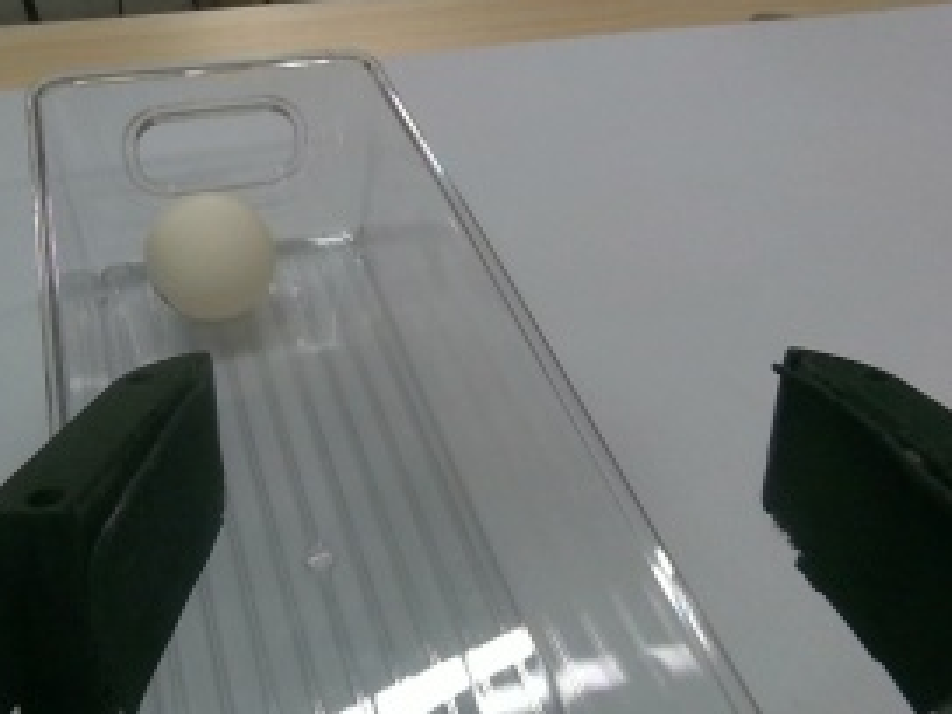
In this image, is the white table tennis ball narrower than 4 inches?
(a) Yes
(b) No
=> (a) Yes
Of the two, the tray and the white table tennis ball, which is closest to the camera?
(a) the white table tennis ball
(b) the tray
=> (b) the tray
